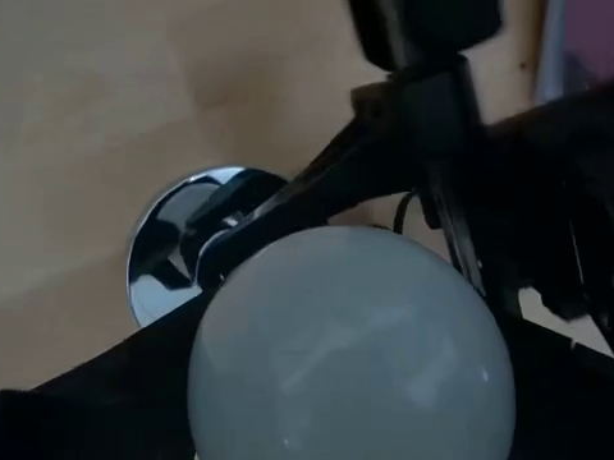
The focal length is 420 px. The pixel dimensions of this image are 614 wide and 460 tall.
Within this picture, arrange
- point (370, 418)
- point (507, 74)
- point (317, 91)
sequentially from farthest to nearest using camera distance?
point (507, 74)
point (317, 91)
point (370, 418)

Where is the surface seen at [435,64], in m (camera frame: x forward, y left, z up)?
(0.109, -0.033, 0.043)

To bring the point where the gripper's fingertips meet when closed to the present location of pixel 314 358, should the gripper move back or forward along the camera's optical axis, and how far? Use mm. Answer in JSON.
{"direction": "back", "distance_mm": 40}

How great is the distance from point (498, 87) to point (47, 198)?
0.834ft

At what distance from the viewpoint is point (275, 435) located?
0.067 metres

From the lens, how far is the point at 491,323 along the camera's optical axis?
0.076 metres

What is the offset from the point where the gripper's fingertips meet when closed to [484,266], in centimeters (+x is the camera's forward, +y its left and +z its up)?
(2.1, -4.8, 0.8)

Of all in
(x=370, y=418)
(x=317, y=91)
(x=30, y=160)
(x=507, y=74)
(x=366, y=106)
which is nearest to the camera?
(x=370, y=418)

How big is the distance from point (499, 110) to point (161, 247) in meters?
0.215

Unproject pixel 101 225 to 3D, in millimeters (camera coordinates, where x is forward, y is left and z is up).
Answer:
(184, 93, 2)

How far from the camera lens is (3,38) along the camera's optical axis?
0.161 m

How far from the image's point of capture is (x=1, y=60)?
16.2cm

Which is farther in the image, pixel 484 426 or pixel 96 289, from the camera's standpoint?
pixel 96 289

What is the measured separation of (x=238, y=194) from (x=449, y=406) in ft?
0.477

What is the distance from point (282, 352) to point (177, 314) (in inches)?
1.12

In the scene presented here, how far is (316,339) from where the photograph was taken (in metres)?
0.070

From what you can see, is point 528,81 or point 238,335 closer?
point 238,335

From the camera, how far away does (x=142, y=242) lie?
18.5 centimetres

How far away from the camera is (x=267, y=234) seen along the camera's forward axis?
0.145 meters

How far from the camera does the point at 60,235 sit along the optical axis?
7.05 inches

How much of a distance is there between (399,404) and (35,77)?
0.186 m

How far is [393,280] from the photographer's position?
0.239ft

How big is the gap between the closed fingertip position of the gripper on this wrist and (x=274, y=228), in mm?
43

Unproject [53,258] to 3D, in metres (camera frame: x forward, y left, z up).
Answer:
(0.179, 0.113, -0.013)

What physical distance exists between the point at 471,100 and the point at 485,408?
0.079 metres

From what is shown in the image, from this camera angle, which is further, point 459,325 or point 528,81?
point 528,81

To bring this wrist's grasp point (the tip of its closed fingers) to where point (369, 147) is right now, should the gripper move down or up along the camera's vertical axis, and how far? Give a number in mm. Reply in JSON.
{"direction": "up", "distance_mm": 43}
